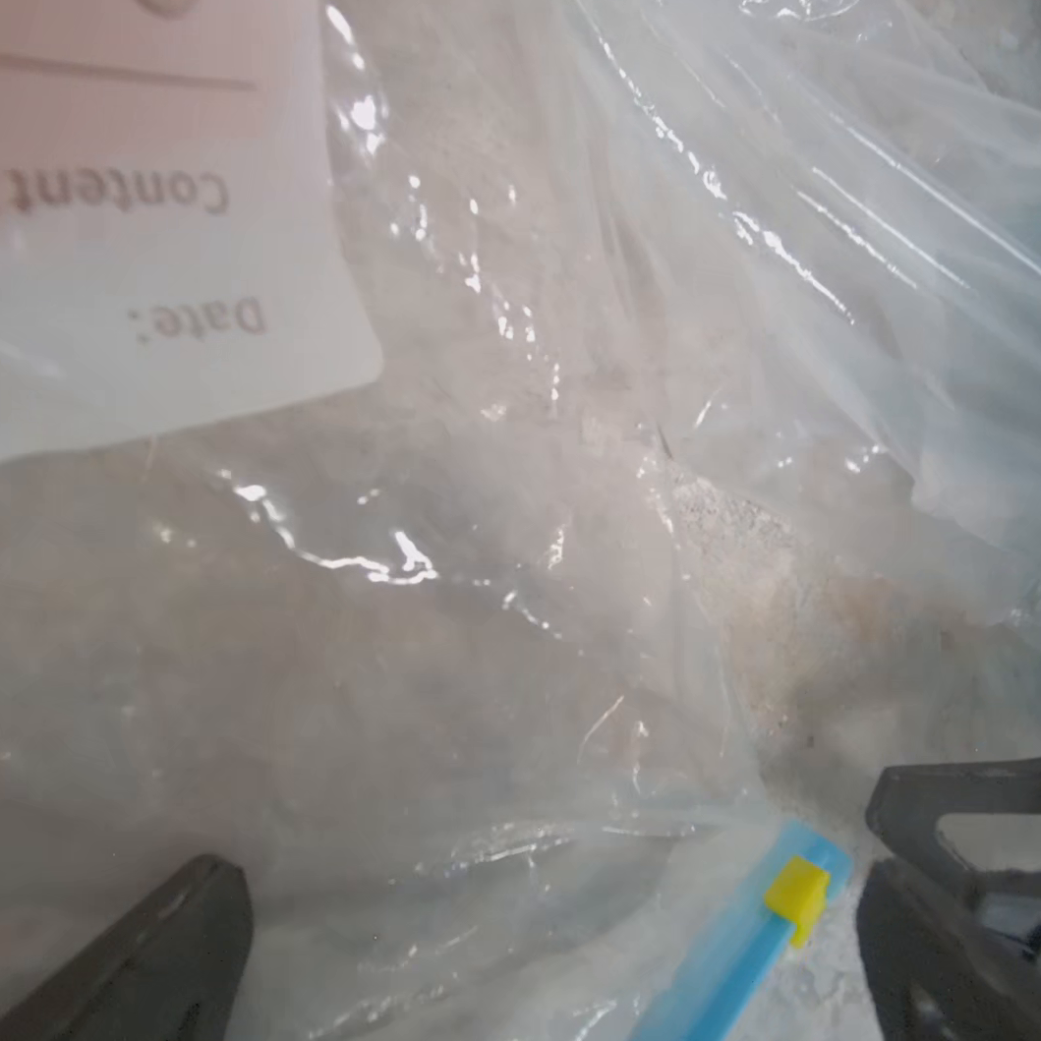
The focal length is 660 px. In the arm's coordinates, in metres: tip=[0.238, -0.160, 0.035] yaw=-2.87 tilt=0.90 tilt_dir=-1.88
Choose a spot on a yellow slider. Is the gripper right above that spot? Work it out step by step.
Yellow slider: at (799, 893)
Where the gripper would land: (470, 829)
Gap right in the picture ≈ 0.067 m
Gap up in the picture ≈ -0.017 m
Picture right, in the arm's axes = (cos(yaw), sin(yaw)) = (cos(-2.87), sin(-2.87)) = (-0.963, -0.268)
Picture up, in the arm's axes = (-sin(yaw), cos(yaw)) = (0.268, -0.963)
Move = gap right × picture right + gap up × picture up = 0.067 × (-0.963, -0.268) + (-0.017) × (0.268, -0.963) = (-0.069, -0.002) m
New position = tip + move = (0.238, -0.160) + (-0.069, -0.002) = (0.169, -0.162) m
Length of the move = √((-0.069)² + (-0.002)²) = 0.069 m
Lined up (within 0.02 m)? 0.069 ≥ 0.02, so no
